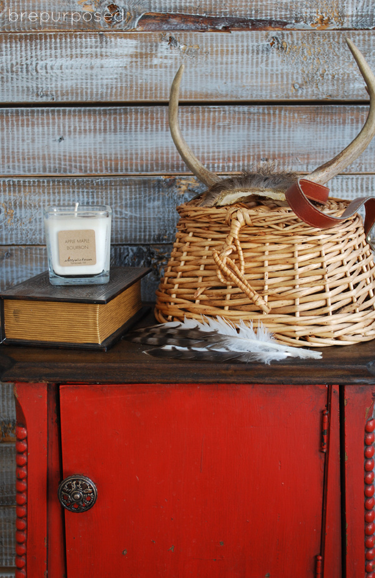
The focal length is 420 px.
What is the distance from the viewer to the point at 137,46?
109cm

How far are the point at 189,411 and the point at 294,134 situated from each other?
79cm

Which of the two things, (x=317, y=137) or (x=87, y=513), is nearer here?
(x=87, y=513)

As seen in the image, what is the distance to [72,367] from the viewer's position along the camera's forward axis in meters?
0.67

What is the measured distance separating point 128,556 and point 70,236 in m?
0.55

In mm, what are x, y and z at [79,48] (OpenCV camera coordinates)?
(-278, -616, 1089)

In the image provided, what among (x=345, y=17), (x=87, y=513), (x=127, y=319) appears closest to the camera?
(x=87, y=513)

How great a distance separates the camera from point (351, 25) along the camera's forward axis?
107cm

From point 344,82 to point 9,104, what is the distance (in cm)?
87

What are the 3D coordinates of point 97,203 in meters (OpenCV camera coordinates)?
(-0.24, -0.23, 1.14)

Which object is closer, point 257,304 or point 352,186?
point 257,304

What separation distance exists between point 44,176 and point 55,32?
1.18 ft

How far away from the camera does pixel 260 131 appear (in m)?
1.11

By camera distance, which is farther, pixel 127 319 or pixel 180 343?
pixel 127 319

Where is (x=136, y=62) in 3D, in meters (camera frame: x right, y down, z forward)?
(-0.13, -0.58, 1.09)

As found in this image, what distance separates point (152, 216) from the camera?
3.76ft

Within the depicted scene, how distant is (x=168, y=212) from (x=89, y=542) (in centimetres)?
77

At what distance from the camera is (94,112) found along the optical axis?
3.65 feet

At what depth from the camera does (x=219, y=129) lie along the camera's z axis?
1.11 m

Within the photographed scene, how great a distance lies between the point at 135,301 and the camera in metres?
0.91

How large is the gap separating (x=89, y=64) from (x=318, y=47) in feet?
1.92

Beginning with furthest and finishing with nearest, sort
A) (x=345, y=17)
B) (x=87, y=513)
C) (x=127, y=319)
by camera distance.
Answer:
(x=345, y=17) → (x=127, y=319) → (x=87, y=513)

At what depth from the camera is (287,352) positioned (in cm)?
68
